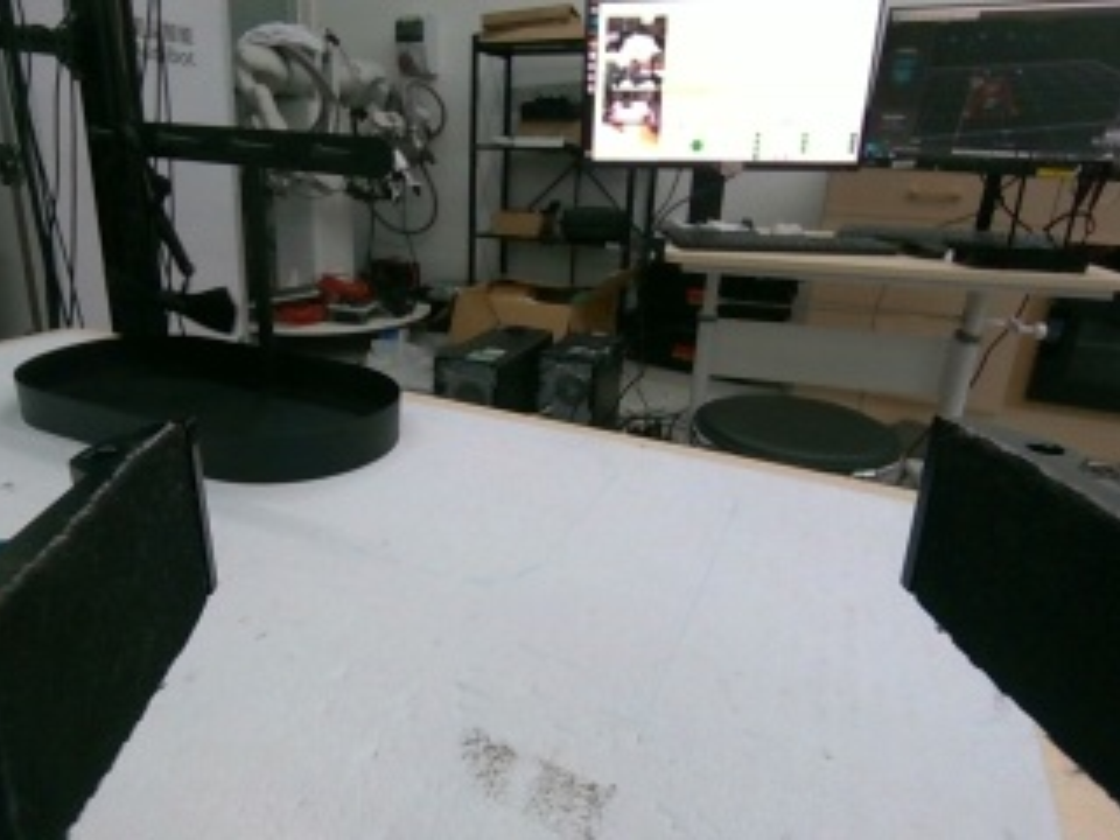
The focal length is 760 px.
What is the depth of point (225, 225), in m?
2.503
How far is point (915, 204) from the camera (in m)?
2.199
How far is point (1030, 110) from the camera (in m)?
1.507
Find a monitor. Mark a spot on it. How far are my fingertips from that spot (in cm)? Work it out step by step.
Where the fingertips would meet: pixel (535, 463), depth ≈ 11.2 cm
Monitor: pixel (726, 82), depth ≈ 164.4 cm
Ahead = object depth − fingertip depth = 164.4 − 11.2 = 153.2 cm
Right of the fingertips ≈ 53.6 cm
Down from the fingertips ≈ -73.7 cm
Total distance = √(ahead² + right² + down²) = √(153.2² + 53.6² + (-73.7)²) = 178.3 cm
